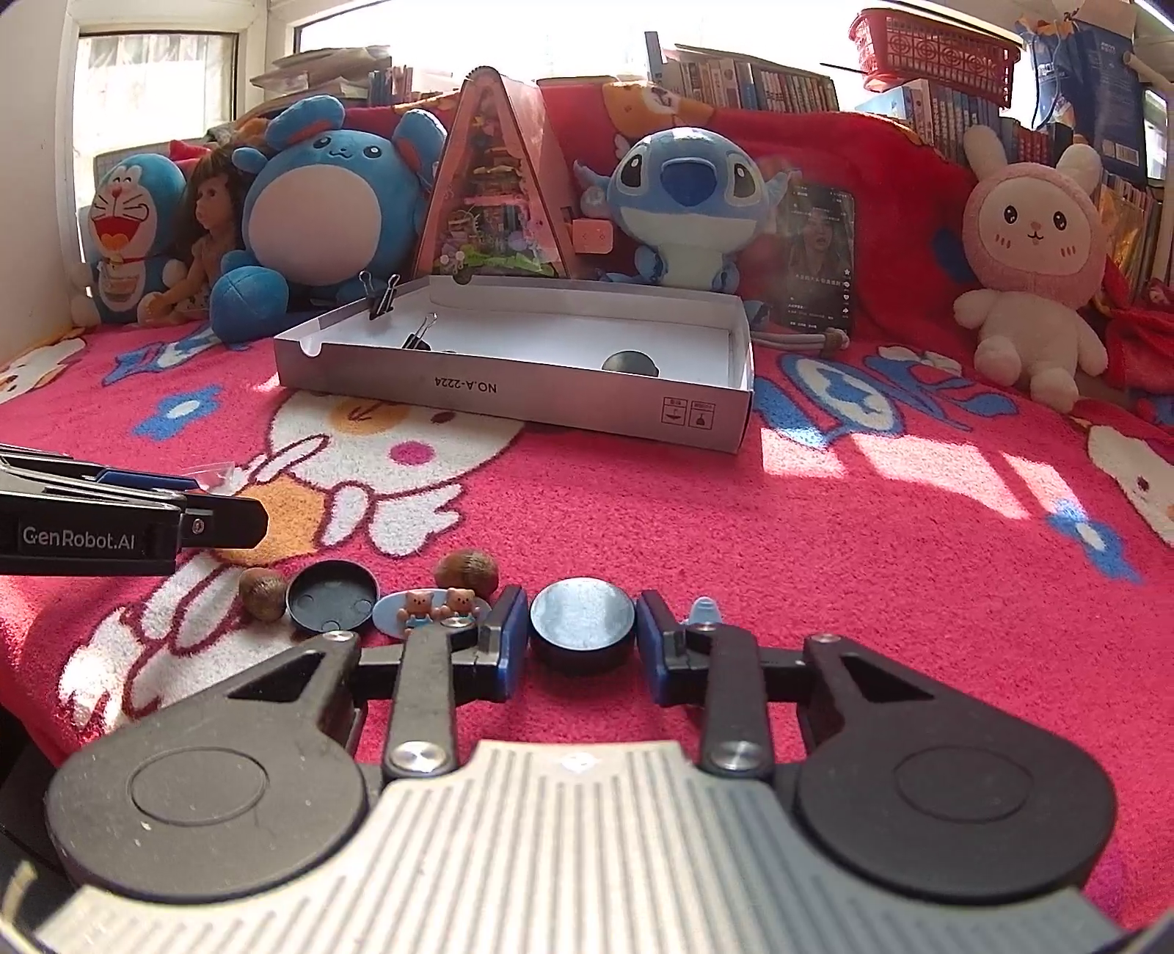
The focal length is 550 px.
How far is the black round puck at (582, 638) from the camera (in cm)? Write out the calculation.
Real span ≈ 2.7 cm
Endpoints: (582, 577), (582, 674)
Span in pixels = 674 − 577 = 97 px
Distance from the camera = focal length × real span / span in pixels = 550 × 2.7 / 97 = 15.3 cm
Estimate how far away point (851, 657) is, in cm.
7.8
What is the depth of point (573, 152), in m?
0.514
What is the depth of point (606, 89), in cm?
49.1
